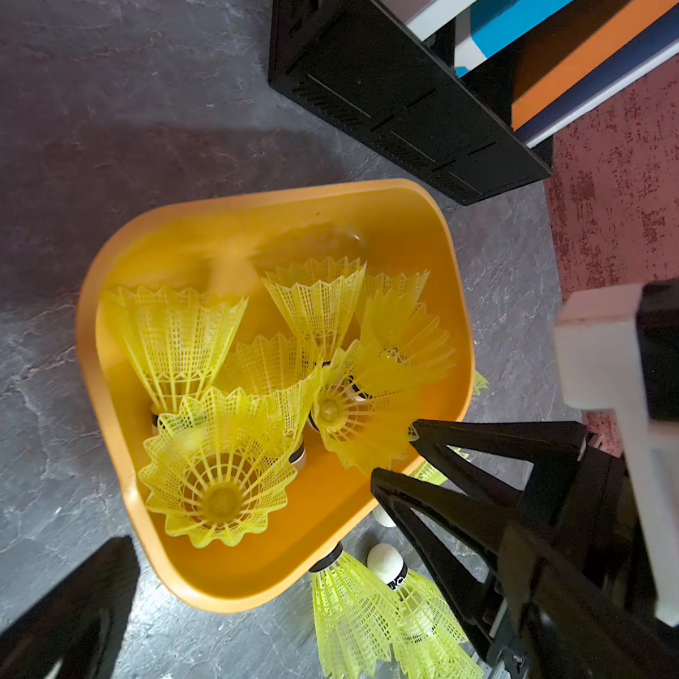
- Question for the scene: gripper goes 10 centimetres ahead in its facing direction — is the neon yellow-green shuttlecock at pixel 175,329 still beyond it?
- no
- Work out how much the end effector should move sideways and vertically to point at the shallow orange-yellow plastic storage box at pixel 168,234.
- 6.3 centimetres left, 5.2 centimetres up
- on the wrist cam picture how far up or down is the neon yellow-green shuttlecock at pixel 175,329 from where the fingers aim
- 1.8 centimetres up
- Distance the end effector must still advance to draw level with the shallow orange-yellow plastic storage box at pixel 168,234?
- approximately 9.8 centimetres
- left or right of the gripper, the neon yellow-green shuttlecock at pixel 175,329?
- left
